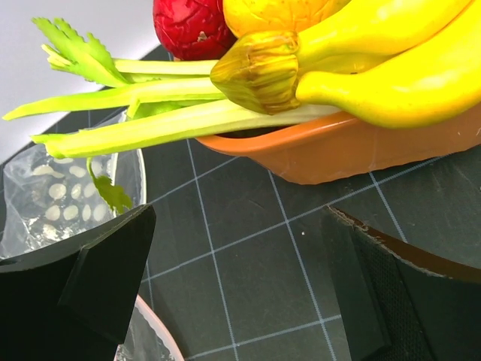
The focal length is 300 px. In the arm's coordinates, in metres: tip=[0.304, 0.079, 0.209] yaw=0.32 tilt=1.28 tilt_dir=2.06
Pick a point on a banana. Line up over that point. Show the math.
Banana: pixel (371, 26)
Where the gripper would land: (330, 255)
Gap right in the picture ~ 0.076 m
Gap up in the picture ~ 0.061 m
Picture right, in the arm's axes = (cos(yaw), sin(yaw)) = (cos(0.32), sin(0.32)) = (0.949, 0.315)
Picture up, in the arm's axes = (-sin(yaw), cos(yaw)) = (-0.315, 0.949)
Move = gap right * picture right + gap up * picture up = 0.076 * (0.949, 0.315) + 0.061 * (-0.315, 0.949) = (0.053, 0.082) m
New position = tip + move = (0.304, 0.079) + (0.053, 0.082) = (0.357, 0.161) m
Length of the move = sqrt(0.053**2 + 0.082**2) = 0.098 m
Lined up before moving (within 0.02 m)? 0.098 >= 0.02, so no
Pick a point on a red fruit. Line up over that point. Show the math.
Red fruit: pixel (192, 30)
Where the gripper would land: (330, 255)
Gap right in the picture ~ -0.030 m
Gap up in the picture ~ 0.131 m
Picture right, in the arm's axes = (cos(yaw), sin(yaw)) = (cos(0.32), sin(0.32)) = (0.949, 0.315)
Picture up, in the arm's axes = (-sin(yaw), cos(yaw)) = (-0.315, 0.949)
Move = gap right * picture right + gap up * picture up = -0.030 * (0.949, 0.315) + 0.131 * (-0.315, 0.949) = (-0.070, 0.115) m
New position = tip + move = (0.304, 0.079) + (-0.070, 0.115) = (0.234, 0.194) m
Length of the move = sqrt((-0.070)**2 + 0.115**2) = 0.135 m
Lined up before moving (within 0.02 m)? 0.135 >= 0.02, so no
